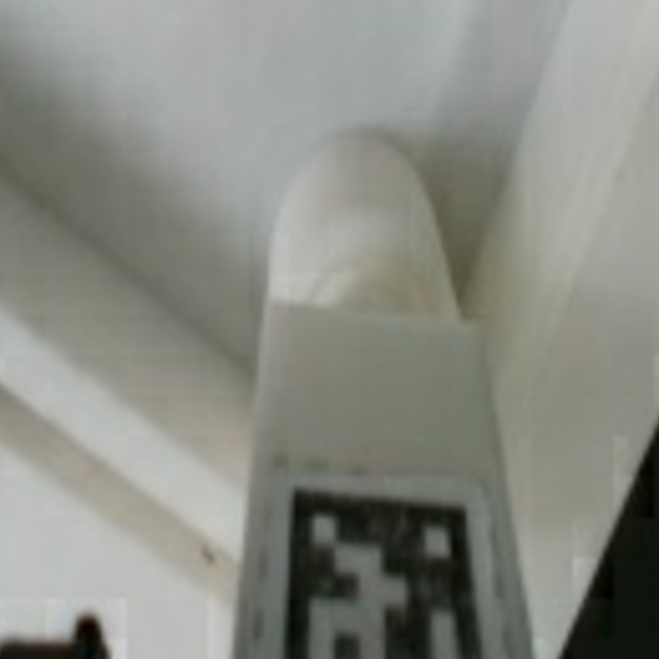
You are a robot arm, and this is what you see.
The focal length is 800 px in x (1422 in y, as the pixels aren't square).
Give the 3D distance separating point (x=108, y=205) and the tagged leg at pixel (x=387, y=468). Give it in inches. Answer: Approximately 2.9 inches
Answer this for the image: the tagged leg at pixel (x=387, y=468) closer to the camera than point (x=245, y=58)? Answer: Yes
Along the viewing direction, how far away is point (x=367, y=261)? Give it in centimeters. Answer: Approximately 12.1 centimeters
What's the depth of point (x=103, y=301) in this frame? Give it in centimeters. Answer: Approximately 13.9 centimeters
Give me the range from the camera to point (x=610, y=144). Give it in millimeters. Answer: Approximately 117 millimeters
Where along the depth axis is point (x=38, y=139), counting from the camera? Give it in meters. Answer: Approximately 0.143 meters
